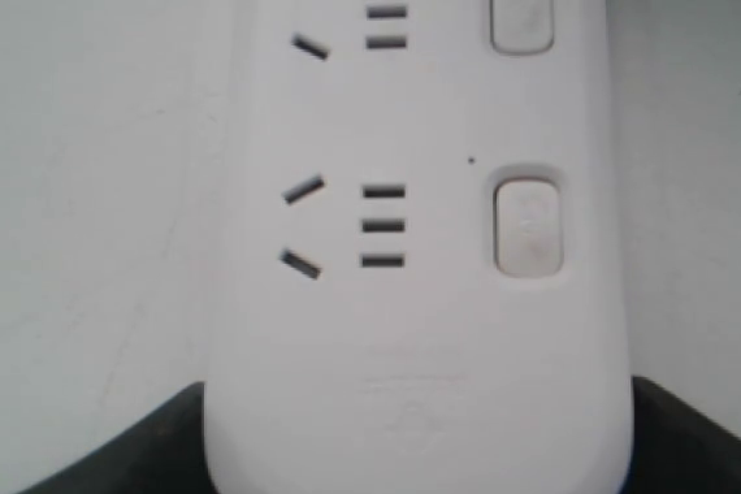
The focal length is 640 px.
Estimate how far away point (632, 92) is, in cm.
14.4
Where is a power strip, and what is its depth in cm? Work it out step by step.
Location: (416, 391)
Opposite edges: (232, 268), (616, 268)
Size in pixels = 616 - 232 = 384 px
Real size ≈ 6.7 cm
Depth = focal length · real size / size in pixels = 640 · 6.7 / 384 = 11.2 cm
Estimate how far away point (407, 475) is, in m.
0.10
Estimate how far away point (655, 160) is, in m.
0.14
